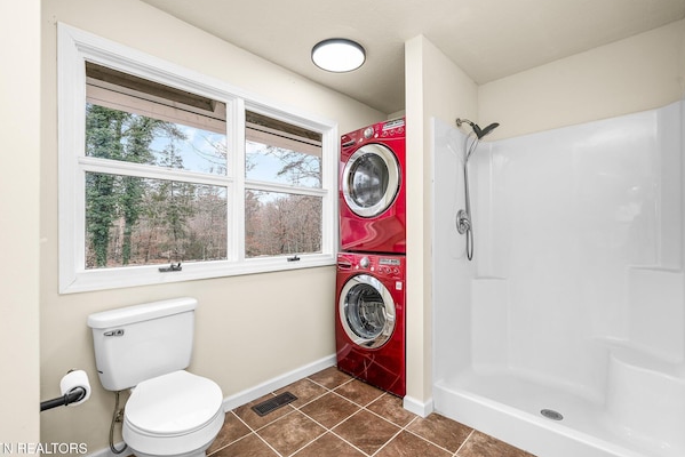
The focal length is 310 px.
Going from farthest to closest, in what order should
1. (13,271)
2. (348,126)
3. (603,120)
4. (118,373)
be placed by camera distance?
(348,126) → (603,120) → (118,373) → (13,271)

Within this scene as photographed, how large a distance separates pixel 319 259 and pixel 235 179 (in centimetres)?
96

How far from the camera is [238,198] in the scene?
85.3 inches

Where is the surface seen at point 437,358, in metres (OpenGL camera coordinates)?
(0.65, -0.89, -2.10)

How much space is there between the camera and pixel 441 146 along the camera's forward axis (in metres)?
2.15

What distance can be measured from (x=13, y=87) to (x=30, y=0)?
0.26 m

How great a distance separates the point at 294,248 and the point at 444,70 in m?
1.79

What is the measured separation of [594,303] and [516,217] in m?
0.78

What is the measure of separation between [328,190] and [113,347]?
1822mm

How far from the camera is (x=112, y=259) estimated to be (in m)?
1.71

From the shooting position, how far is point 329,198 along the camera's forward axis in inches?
109

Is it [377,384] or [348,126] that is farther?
[348,126]

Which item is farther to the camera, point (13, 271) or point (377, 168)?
point (377, 168)

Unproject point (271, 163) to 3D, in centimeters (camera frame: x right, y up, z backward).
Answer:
(-56, 51, -245)

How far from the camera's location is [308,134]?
270cm

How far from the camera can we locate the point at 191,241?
2.01 m

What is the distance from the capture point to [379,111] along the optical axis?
10.7 ft

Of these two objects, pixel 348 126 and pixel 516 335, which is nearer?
pixel 516 335

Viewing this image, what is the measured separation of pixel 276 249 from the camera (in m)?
2.46

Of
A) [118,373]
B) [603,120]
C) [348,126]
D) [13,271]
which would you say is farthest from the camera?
[348,126]

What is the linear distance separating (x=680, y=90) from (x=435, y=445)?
101 inches

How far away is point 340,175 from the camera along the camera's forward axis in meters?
2.66

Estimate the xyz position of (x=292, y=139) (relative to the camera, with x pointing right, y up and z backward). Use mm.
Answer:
(-420, 744, -2590)
